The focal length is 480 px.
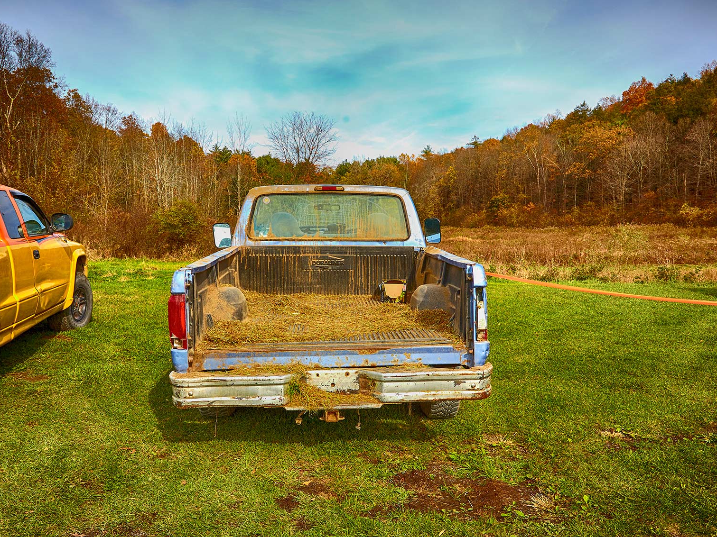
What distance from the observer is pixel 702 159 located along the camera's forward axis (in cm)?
4910

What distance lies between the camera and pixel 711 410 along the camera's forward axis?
163 inches

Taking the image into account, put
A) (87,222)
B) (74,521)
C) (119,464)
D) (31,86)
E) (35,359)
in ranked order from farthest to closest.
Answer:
1. (31,86)
2. (87,222)
3. (35,359)
4. (119,464)
5. (74,521)

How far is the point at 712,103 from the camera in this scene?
5452 centimetres

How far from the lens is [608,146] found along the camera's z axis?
61300mm

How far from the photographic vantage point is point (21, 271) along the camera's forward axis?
4755 mm

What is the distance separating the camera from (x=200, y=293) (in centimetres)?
326

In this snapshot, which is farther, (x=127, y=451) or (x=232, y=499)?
(x=127, y=451)

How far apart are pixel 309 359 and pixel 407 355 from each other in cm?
61

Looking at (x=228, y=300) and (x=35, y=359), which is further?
(x=35, y=359)

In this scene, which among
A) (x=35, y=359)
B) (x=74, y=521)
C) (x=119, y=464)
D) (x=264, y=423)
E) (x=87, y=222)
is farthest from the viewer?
(x=87, y=222)

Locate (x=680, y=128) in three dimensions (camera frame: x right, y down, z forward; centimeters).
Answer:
(3638, -1587, 5496)

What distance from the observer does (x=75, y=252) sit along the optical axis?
20.8 feet

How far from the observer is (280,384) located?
2.87m

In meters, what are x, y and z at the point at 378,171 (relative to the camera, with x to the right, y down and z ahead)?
(2.27, -11.24, 55.94)

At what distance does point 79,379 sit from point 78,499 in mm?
2262

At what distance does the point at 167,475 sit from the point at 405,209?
3202 millimetres

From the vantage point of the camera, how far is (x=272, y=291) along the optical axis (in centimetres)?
477

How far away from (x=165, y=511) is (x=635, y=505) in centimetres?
266

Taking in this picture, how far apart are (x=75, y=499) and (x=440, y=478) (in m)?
2.19

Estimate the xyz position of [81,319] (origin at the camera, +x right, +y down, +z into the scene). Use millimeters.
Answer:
(-3840, 705, 6676)

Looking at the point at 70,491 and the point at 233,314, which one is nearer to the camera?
the point at 70,491

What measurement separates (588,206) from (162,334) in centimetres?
6173
